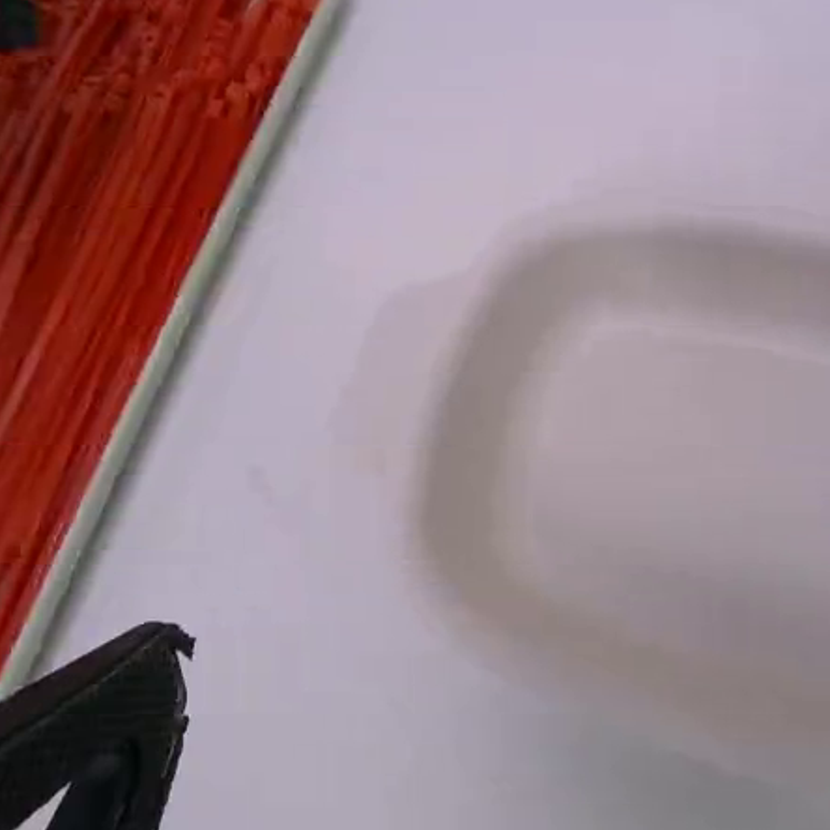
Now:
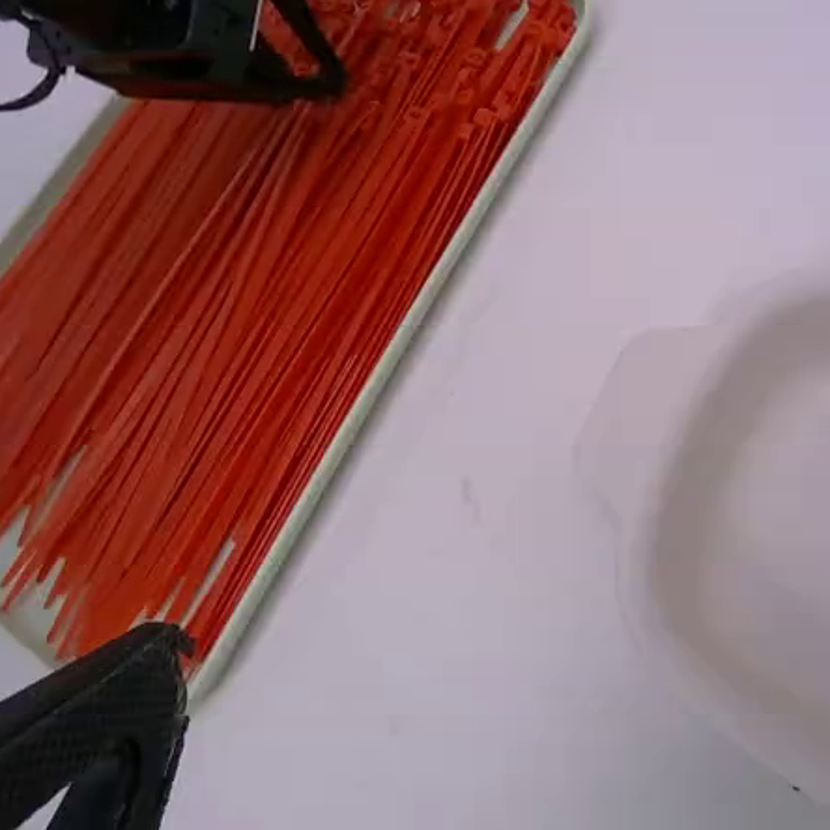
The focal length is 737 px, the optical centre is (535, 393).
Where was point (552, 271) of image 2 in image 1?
[322, 242]
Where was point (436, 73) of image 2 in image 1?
[178, 49]
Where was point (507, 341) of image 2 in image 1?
[283, 317]
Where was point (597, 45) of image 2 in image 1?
[353, 7]
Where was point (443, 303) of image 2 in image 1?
[216, 287]
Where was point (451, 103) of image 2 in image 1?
[197, 79]
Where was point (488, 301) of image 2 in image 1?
[261, 280]
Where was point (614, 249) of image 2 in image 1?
[380, 213]
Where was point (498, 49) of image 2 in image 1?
[245, 19]
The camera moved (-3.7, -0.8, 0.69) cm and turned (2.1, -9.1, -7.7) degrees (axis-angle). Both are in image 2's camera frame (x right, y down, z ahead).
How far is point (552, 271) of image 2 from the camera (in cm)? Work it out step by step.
Match in image 1: (322, 242)
Lens distortion: small
Without the rotation = (322, 242) rotated by (-2.1, 9.1, 7.7) degrees = (464, 256)
Disparity in x = 464 - 552 = -88 px
Pixels from centre = 464 - 535 = -71 px
Depth = (focal length * move right - pixels from centre * move ahead) / disparity = (737 * (-3.7) - (-71) * 0.69) / (-88) = (-2726.9 - (-48.99)) / (-88) = -2677.91 / (-88) = 30.4 cm
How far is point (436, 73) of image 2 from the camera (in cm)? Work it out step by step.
Match in image 1: (178, 49)
Lens distortion: small
Without the rotation = (178, 49) rotated by (-2.1, 9.1, 7.7) degrees = (360, 65)
Disparity in x = 360 - 436 = -76 px
Pixels from centre = 360 - 535 = -175 px
Depth = (focal length * move right - pixels from centre * move ahead) / disparity = (737 * (-3.7) - (-175) * 0.69) / (-76) = (-2726.9 - (-120.75)) / (-76) = -2606.15 / (-76) = 34.3 cm
